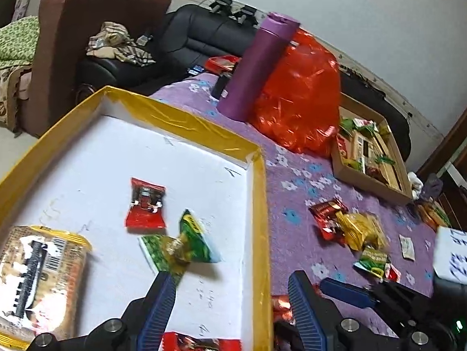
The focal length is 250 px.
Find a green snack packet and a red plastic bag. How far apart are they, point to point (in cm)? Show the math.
Green snack packet: pixel (167, 253), depth: about 19.7 cm
Red plastic bag: pixel (296, 107), depth: about 42.1 cm
Difference in the image plane: about 28.0 cm
Depth difference = 42.1 - 19.7 = 22.4 cm
Distance = sqrt(difference in the image plane^2 + depth difference^2) = sqrt(28.0^2 + 22.4^2) = 35.9 cm
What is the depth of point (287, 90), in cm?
41.9
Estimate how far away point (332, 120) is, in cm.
43.7
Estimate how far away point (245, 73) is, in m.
0.38
